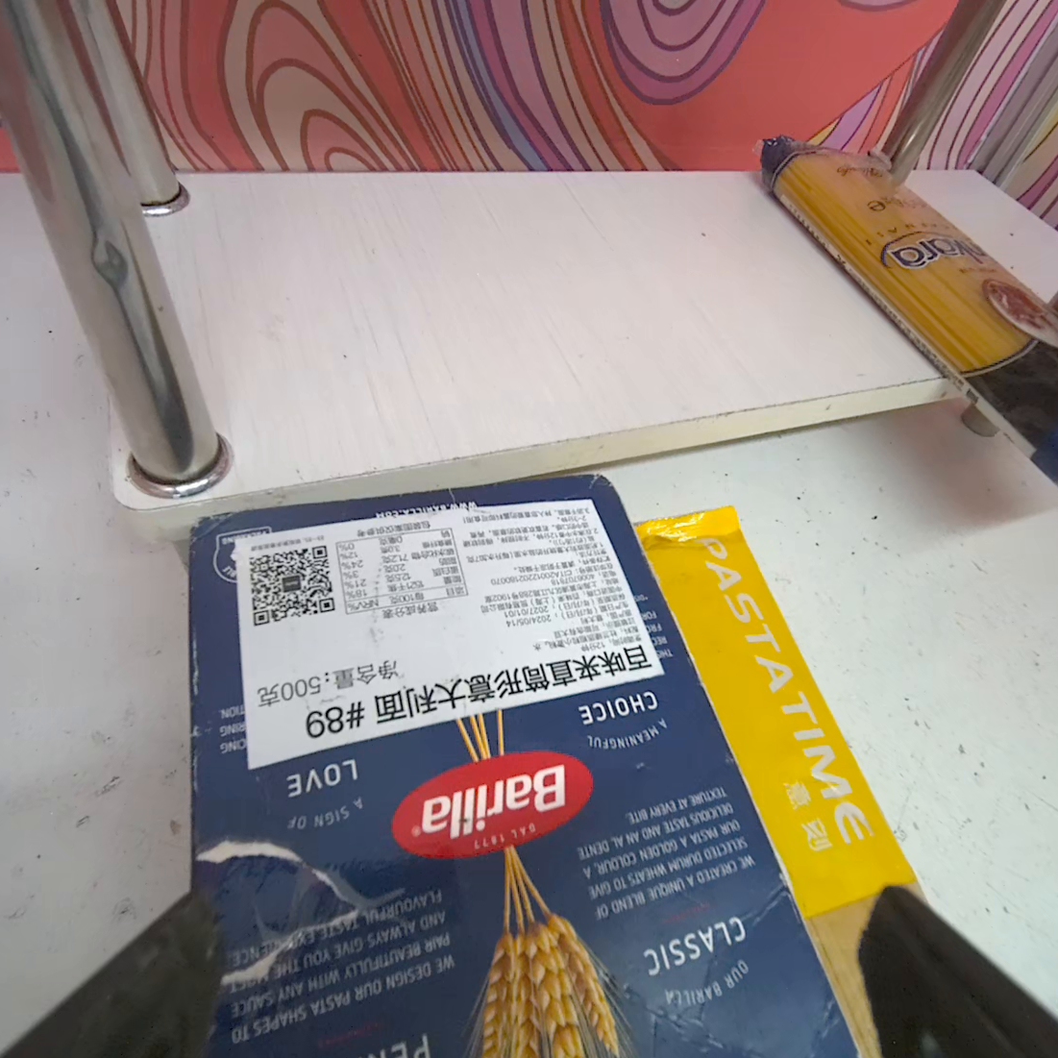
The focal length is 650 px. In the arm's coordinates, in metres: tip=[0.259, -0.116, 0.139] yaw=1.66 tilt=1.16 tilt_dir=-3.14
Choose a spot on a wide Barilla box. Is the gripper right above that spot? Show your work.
Wide Barilla box: pixel (491, 878)
Where the gripper would land: (487, 993)
Gap right in the image ≈ 0.000 m
Gap up in the image ≈ 0.021 m
Image right, in the arm's axes = (cos(yaw), sin(yaw)) = (cos(1.66), sin(1.66)) = (-0.089, 0.996)
Image up, in the arm's axes = (-sin(yaw), cos(yaw)) = (-0.996, -0.089)
Move = gap right × image right + gap up × image up = 0.000 × (-0.089, 0.996) + 0.021 × (-0.996, -0.089) = (-0.021, -0.002) m
Goal = tip + move = (0.259, -0.116) + (-0.021, -0.002) = (0.238, -0.118) m
Distance to move = √((-0.021)² + (-0.002)²) = 0.021 m
Lined up (within 0.02 m)? 0.021 ≥ 0.02, so no
